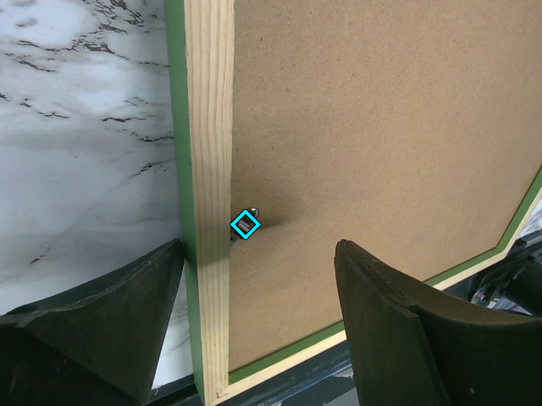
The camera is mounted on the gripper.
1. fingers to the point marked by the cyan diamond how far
1.3 centimetres.
